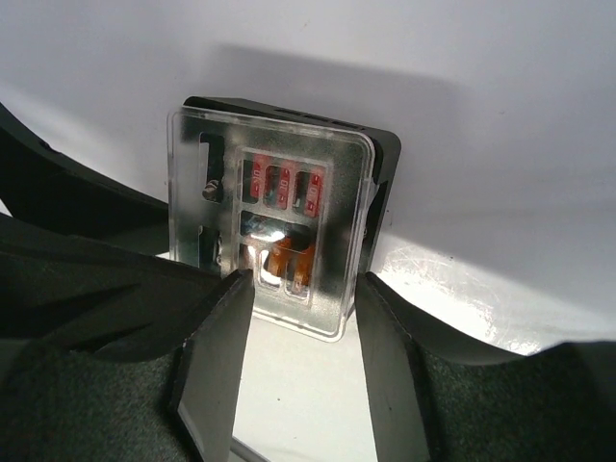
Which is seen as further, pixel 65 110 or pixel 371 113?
pixel 65 110

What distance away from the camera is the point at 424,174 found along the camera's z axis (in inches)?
6.18

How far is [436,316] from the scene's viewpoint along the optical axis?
17.4 cm

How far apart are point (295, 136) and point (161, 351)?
0.091m

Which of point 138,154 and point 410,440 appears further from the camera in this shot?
point 138,154

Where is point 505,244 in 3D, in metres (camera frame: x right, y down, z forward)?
(0.079, 0.005, 0.152)

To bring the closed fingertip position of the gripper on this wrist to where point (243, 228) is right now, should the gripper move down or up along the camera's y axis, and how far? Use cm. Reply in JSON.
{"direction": "up", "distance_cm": 2.0}

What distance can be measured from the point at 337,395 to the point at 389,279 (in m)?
0.080

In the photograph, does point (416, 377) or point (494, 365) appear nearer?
point (494, 365)

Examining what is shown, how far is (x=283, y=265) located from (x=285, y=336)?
0.077 metres

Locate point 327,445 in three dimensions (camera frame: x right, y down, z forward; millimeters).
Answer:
(10, 128, 227)

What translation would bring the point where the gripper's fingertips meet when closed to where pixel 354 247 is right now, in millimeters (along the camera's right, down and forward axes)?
(22, -13, -10)

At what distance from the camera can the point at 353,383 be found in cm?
20.5

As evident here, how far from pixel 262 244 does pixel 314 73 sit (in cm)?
7.7

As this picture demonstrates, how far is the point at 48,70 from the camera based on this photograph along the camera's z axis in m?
0.235

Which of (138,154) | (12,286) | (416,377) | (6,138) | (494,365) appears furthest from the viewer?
(138,154)

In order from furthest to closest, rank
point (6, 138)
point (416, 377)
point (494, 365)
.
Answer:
point (6, 138)
point (416, 377)
point (494, 365)

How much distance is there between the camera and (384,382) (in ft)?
0.323

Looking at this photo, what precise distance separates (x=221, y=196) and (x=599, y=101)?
14.0cm

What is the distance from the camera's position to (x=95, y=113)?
22.7 centimetres

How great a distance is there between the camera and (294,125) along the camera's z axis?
13.5 centimetres

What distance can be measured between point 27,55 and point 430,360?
299 millimetres

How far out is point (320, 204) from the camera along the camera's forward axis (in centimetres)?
14.0

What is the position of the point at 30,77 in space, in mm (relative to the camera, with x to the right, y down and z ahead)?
(-183, -102, 244)

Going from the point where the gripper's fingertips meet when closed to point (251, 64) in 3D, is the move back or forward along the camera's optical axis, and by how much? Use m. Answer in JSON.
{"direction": "forward", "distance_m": 0.026}

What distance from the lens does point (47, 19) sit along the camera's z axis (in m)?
0.222

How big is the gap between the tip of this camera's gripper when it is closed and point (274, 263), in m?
0.013
